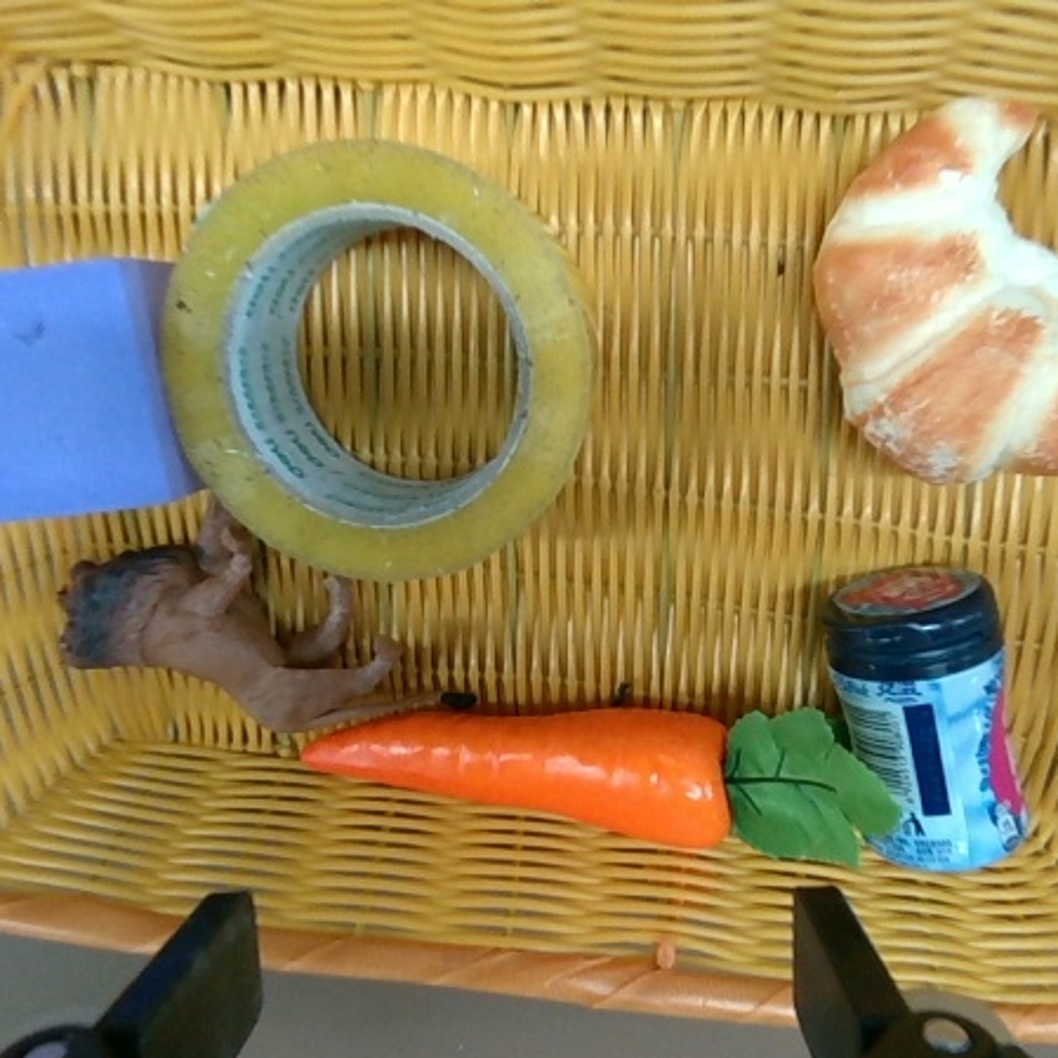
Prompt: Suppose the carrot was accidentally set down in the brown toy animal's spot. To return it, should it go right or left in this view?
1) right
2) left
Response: 1

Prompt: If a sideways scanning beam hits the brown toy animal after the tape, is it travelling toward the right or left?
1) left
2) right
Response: 1

